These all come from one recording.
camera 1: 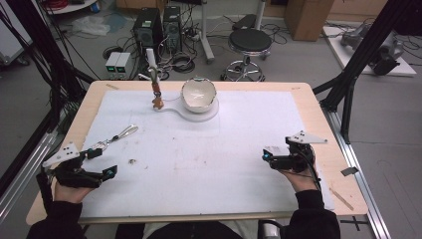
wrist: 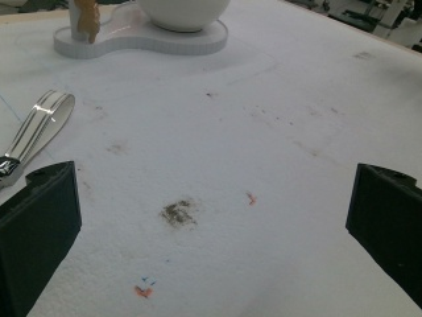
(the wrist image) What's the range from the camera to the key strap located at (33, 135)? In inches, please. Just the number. 7.4
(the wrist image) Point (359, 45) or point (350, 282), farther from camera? point (359, 45)
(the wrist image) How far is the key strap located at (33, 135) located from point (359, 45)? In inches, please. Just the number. 22.7
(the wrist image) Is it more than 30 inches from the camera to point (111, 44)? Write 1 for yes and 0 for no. 0
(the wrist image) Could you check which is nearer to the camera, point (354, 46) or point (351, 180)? point (351, 180)
